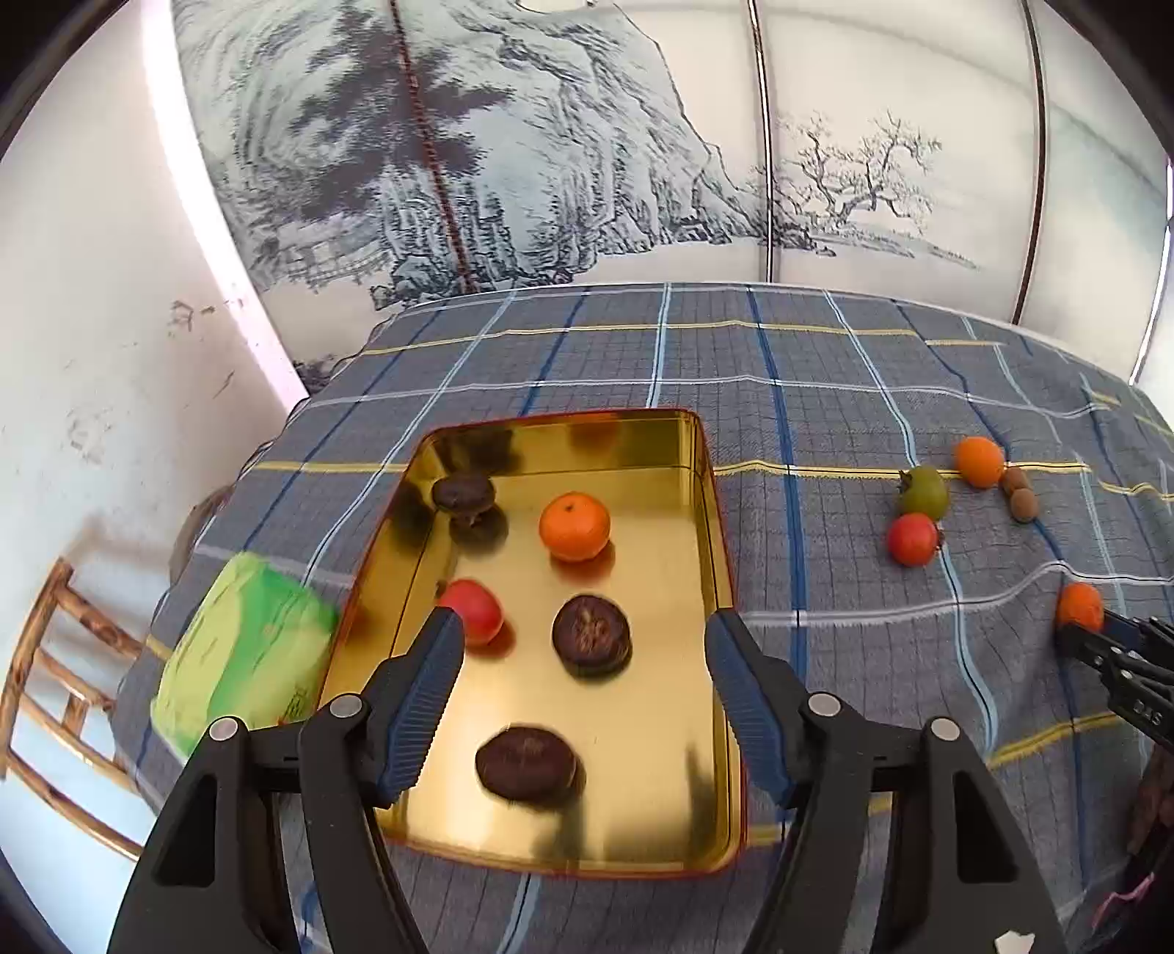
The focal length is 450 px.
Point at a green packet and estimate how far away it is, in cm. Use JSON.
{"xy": [243, 654], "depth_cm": 17.3}
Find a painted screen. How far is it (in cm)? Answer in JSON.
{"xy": [588, 147], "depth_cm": 50.3}
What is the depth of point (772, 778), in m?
0.063
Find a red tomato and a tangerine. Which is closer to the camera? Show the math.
Red tomato: at (478, 610), depth ≈ 21.2 cm
Tangerine: at (574, 525), depth ≈ 23.9 cm
Comparison: 21.2 < 23.9
Answer: red tomato
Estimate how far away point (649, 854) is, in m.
0.145
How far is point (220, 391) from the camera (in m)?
0.725
